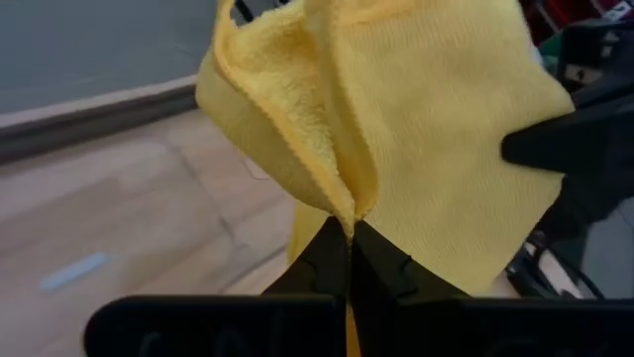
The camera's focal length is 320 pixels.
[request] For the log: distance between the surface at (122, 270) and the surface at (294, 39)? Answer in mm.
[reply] Estimated: 231 mm.
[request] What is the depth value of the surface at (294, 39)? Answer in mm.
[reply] Somewhere near 114 mm.
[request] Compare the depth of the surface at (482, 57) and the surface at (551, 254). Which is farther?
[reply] The surface at (551, 254), it's more distant.
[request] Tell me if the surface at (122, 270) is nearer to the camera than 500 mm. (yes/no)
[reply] yes
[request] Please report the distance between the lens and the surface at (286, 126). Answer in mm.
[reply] Close to 103 mm.
